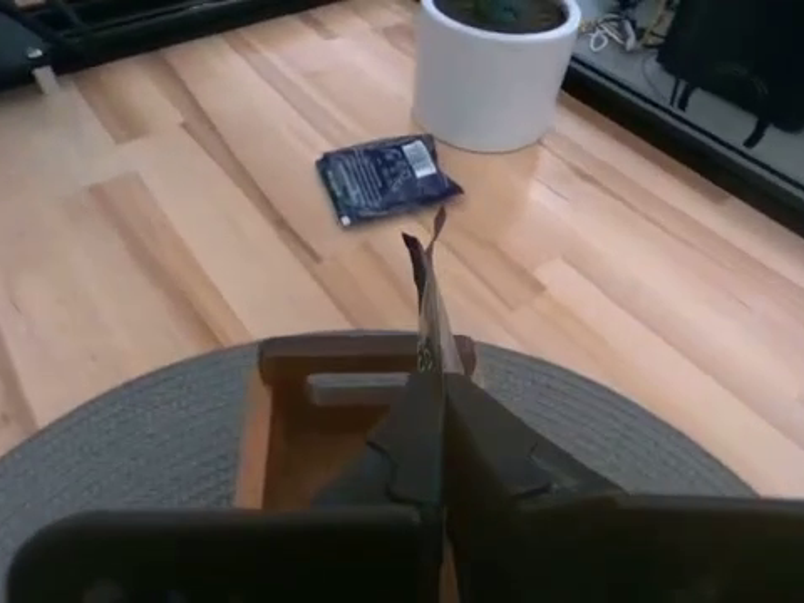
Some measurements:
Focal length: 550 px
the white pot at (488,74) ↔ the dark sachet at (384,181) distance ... 0.085 metres
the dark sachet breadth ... 0.063 metres
